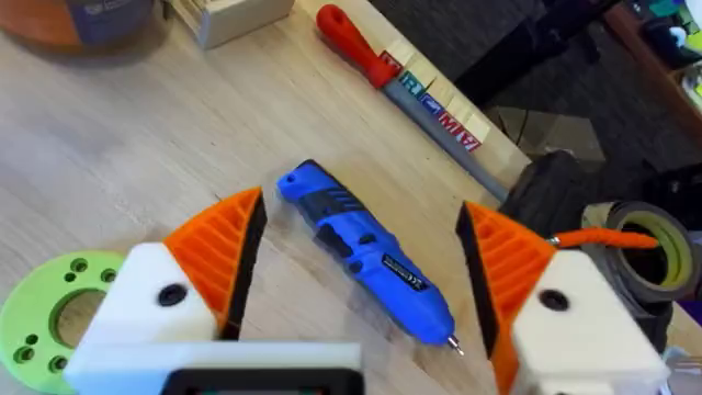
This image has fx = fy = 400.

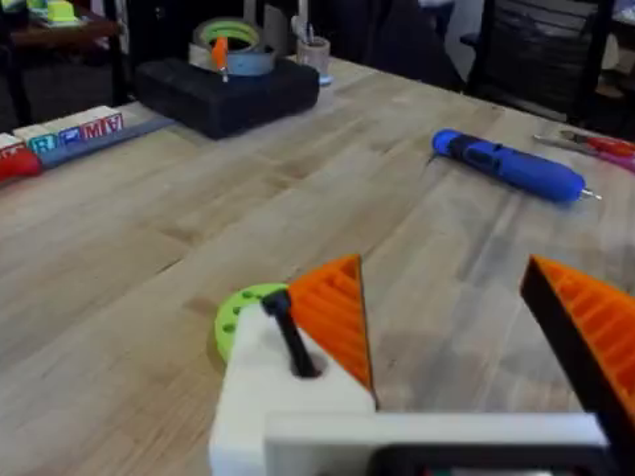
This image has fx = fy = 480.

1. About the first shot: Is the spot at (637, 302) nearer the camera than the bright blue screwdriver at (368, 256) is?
no
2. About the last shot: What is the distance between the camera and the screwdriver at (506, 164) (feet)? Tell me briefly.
Somewhere near 2 feet.
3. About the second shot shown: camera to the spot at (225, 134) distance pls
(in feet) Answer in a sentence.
It's roughly 2 feet from the lens.
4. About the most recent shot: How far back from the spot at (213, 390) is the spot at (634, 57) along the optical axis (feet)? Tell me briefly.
Approximately 4 feet.
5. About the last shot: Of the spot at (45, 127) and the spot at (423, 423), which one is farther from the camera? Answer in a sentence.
The farther one is the spot at (45, 127).
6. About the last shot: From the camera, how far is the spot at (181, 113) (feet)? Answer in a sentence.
It's roughly 2 feet from the lens.
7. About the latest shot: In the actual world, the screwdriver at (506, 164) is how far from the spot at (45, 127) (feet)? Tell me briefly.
Roughly 2 feet in a straight line.
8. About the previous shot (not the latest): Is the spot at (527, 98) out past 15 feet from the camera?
no
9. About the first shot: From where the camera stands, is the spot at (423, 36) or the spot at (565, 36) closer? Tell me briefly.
Going with the spot at (565, 36).
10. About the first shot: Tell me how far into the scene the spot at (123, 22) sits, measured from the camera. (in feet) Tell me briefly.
1 foot, roughly.
